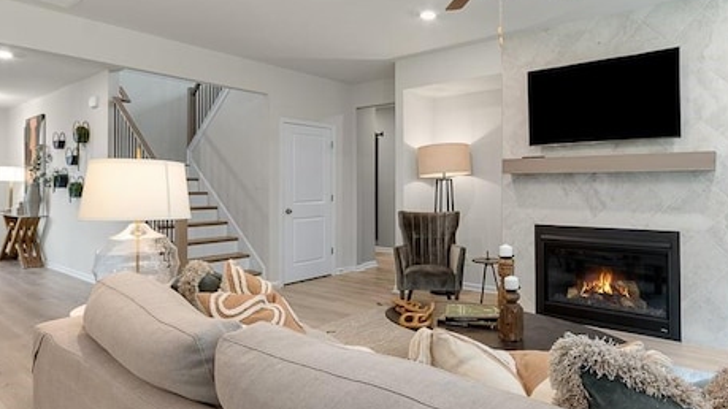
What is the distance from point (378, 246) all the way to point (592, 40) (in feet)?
17.7

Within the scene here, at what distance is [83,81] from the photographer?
19.7 ft

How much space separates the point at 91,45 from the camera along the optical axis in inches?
170

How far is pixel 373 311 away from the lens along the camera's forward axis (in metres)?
4.27

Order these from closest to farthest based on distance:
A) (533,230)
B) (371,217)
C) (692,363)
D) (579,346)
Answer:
(579,346)
(692,363)
(533,230)
(371,217)

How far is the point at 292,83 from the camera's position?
5878 millimetres

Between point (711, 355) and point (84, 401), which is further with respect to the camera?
point (711, 355)

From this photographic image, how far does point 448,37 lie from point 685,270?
110 inches

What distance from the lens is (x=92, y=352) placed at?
57.3 inches

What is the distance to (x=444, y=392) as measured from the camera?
744mm

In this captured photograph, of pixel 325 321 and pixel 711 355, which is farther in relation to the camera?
pixel 325 321

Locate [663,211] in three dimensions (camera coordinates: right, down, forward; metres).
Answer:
(2.26, 0.05, 3.38)

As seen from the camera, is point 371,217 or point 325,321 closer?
point 325,321

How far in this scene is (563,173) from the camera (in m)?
3.86

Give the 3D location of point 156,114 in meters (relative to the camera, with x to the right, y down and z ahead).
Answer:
(-3.10, -1.34, 7.77)

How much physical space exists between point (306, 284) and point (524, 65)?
11.3 ft

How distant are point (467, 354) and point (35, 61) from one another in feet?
19.0

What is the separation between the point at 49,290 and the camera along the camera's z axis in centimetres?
554

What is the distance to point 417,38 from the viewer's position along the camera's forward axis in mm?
4477

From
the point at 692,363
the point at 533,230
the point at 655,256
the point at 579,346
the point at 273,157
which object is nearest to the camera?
the point at 579,346

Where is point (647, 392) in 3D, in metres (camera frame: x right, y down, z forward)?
(0.42, 0.28, 0.66)

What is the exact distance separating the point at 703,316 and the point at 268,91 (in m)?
4.74

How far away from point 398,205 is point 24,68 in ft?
14.0
